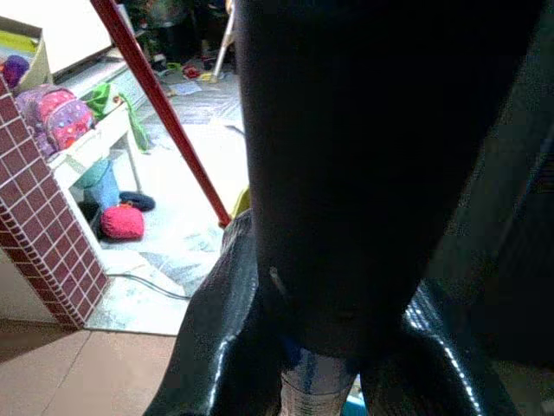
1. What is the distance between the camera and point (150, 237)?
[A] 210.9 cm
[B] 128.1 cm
[B]
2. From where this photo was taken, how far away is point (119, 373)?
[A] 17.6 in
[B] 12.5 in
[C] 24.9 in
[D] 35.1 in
[D]
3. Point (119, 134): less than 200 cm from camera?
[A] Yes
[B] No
[A]
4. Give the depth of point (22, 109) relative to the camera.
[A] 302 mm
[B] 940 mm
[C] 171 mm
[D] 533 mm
[B]
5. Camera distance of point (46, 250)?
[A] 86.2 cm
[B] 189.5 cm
[A]
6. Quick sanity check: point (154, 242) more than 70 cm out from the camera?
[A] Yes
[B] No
[A]
